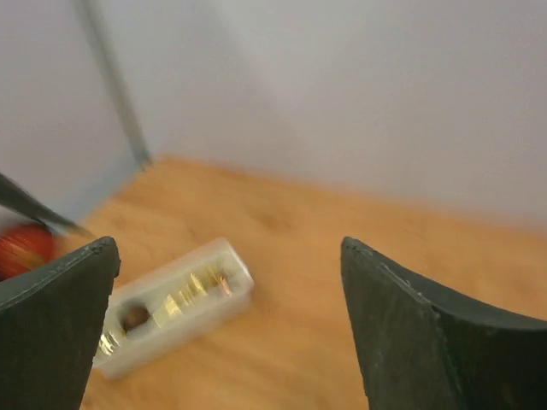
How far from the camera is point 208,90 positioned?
85.8cm

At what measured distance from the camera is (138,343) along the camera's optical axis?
508 mm

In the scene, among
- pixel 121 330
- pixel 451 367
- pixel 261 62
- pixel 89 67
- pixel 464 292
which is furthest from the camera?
pixel 89 67

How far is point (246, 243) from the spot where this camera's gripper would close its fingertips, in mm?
584

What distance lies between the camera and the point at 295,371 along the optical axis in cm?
52.1

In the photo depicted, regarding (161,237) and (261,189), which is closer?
(161,237)

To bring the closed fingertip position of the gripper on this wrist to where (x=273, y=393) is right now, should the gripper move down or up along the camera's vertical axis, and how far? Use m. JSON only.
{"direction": "down", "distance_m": 0.239}

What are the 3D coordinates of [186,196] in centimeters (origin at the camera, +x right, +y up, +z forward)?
(-21.1, 2.2, 87.2)

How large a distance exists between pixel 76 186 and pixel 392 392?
91.1 centimetres

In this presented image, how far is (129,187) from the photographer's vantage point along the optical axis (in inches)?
36.39

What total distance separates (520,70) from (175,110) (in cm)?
73.5

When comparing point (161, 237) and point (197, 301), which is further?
point (161, 237)

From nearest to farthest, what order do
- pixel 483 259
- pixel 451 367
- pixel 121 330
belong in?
pixel 451 367
pixel 121 330
pixel 483 259

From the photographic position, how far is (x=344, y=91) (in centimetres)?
70.4

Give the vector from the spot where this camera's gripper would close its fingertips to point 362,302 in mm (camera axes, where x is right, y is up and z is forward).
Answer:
(48, -14, -27)

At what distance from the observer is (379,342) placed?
4.20 inches

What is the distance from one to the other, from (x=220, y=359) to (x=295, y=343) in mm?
115

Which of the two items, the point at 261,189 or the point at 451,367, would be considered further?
the point at 261,189

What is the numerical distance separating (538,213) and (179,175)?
0.757m

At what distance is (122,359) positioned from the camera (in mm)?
512

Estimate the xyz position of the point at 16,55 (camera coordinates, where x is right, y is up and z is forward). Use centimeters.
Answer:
(-50.1, 29.2, 66.4)

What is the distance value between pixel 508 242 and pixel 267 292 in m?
0.425

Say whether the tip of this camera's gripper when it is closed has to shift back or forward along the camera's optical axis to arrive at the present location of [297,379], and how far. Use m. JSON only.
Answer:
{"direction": "forward", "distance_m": 0.365}

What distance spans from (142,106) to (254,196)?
417mm

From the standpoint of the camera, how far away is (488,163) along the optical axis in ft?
2.170

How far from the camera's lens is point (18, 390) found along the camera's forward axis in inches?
3.15

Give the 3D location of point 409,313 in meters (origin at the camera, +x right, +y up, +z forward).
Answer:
(0.031, -0.025, 0.088)
